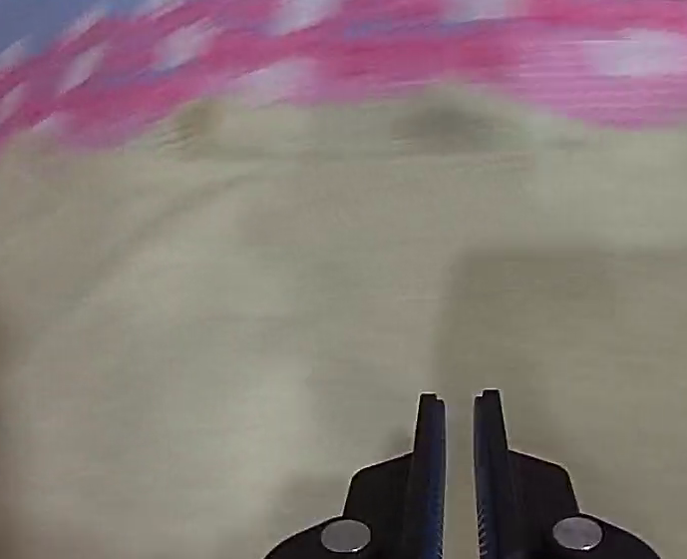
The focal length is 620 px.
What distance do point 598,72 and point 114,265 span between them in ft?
0.812

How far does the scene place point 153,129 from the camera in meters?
0.350

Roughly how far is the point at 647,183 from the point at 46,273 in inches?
12.02

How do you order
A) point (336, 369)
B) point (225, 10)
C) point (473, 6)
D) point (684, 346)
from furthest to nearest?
1. point (225, 10)
2. point (473, 6)
3. point (336, 369)
4. point (684, 346)

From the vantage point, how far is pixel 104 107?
0.384m

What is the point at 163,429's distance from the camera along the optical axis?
0.824ft

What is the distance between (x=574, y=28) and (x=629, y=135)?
0.223ft

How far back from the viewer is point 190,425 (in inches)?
9.73

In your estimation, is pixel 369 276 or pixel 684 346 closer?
pixel 684 346

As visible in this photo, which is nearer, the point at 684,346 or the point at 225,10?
the point at 684,346

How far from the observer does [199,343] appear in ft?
0.857

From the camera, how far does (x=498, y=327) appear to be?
219mm

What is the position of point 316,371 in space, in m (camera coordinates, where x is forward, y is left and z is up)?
(0.236, 0.011, -0.035)

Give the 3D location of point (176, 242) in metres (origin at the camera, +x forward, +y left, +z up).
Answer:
(0.288, 0.080, 0.017)

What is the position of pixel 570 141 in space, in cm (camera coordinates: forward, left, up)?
(23.8, -9.2, 5.7)

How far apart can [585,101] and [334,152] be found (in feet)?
0.380

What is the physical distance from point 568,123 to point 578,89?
19 millimetres

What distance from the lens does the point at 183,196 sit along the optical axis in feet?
1.003

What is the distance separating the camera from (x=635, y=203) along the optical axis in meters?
0.216

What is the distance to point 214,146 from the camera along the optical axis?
1.044ft

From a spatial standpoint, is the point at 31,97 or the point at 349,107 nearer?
the point at 349,107

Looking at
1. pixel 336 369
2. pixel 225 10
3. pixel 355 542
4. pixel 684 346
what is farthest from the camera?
pixel 225 10
